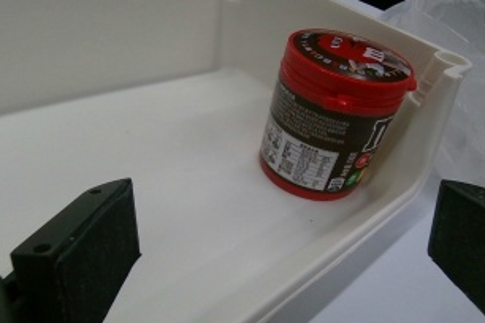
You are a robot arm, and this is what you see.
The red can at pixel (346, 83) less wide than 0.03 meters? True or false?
False
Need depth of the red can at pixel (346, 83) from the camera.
Approx. 15.3 centimeters
